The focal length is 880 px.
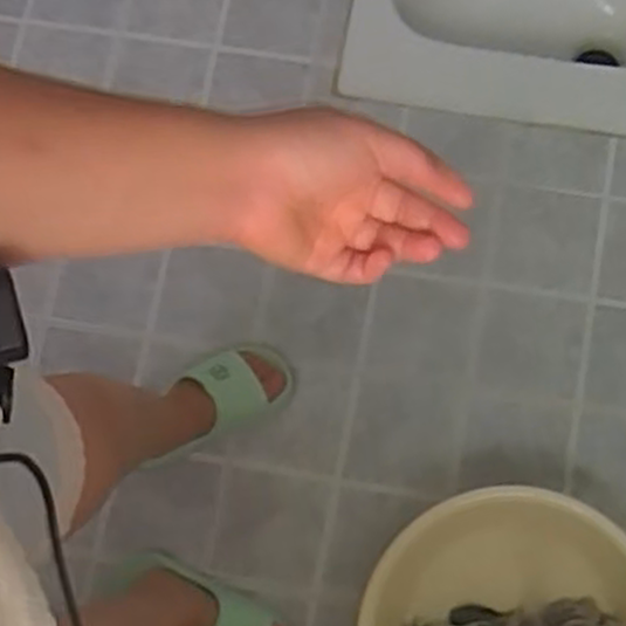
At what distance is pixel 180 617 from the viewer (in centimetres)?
111.7

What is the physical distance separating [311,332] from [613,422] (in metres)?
0.419

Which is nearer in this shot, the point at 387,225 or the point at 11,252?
the point at 11,252

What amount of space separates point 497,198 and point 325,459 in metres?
0.414

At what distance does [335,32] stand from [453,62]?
0.601ft

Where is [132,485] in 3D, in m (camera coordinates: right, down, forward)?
(-0.227, 0.220, 1.136)

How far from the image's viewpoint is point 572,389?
1123 millimetres

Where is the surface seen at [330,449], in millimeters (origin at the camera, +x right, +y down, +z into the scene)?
(24, 180, 1147)

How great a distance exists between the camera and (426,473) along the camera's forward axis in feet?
3.642

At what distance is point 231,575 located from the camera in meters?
1.124

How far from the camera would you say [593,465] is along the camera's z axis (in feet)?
3.554

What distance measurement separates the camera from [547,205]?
116.2cm

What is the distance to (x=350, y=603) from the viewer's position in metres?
1.098

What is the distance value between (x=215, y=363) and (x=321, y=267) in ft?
2.349

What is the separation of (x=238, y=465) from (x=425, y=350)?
0.292 metres

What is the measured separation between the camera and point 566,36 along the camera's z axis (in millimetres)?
1371

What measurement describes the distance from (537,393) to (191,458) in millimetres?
459

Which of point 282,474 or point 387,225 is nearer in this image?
point 387,225

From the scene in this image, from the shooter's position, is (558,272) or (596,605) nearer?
(596,605)

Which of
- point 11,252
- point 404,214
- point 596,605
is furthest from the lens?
point 596,605

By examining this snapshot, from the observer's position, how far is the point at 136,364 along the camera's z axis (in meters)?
1.211

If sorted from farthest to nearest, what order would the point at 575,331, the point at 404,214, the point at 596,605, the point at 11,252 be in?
the point at 575,331 → the point at 596,605 → the point at 404,214 → the point at 11,252

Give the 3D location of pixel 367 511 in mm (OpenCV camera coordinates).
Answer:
(71, 255, 1111)
